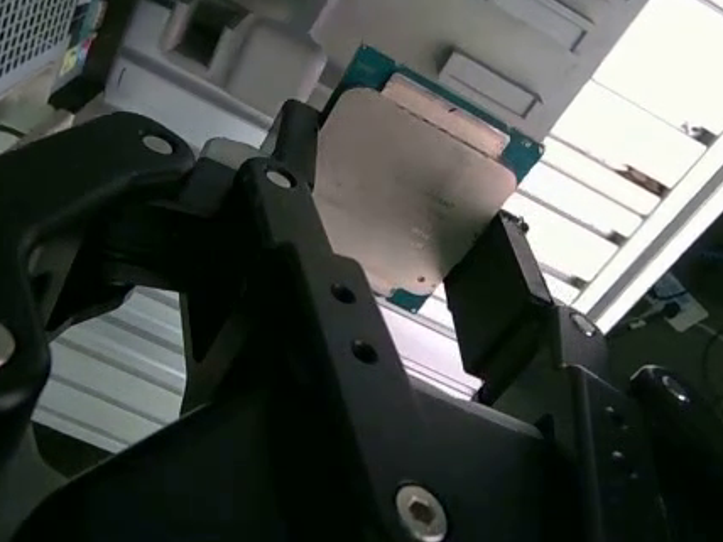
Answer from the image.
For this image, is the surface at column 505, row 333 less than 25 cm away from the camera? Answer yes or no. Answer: yes
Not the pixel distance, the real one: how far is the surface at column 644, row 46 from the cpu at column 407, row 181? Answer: Around 27.6 cm, point to point.
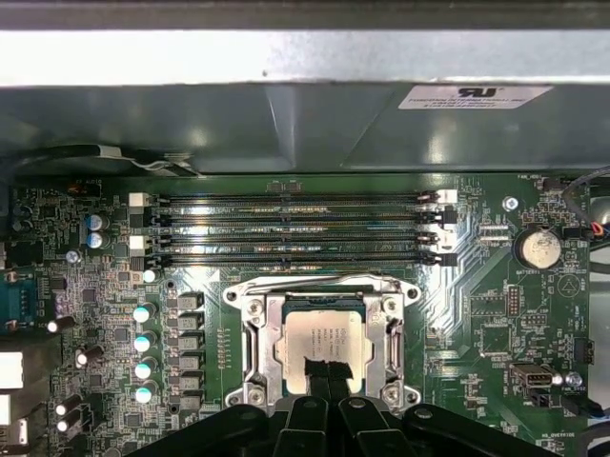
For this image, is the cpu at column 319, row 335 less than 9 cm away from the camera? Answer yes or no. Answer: no
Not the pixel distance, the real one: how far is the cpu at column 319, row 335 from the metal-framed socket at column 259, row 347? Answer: Around 3.2 cm, point to point.
